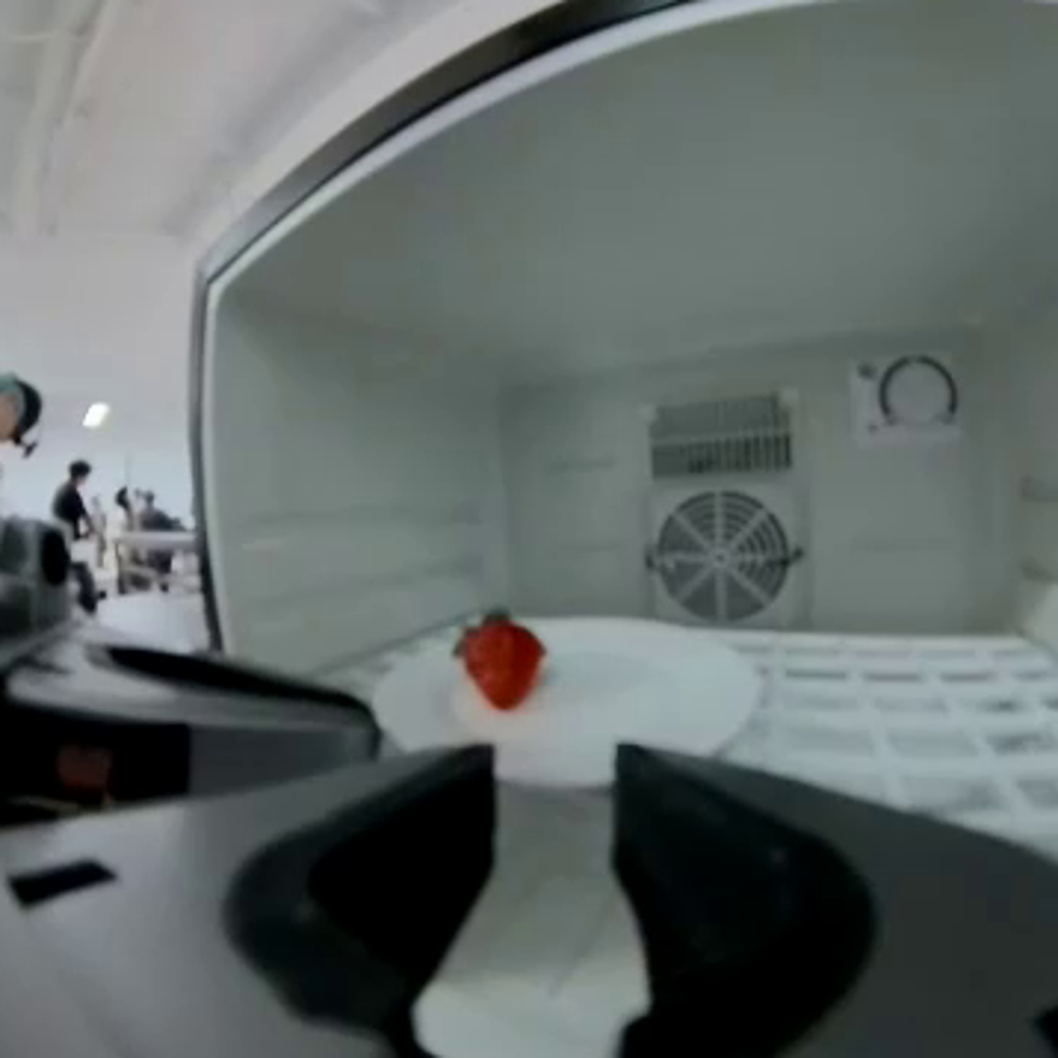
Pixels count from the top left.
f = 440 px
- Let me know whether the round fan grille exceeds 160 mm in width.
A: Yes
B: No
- B
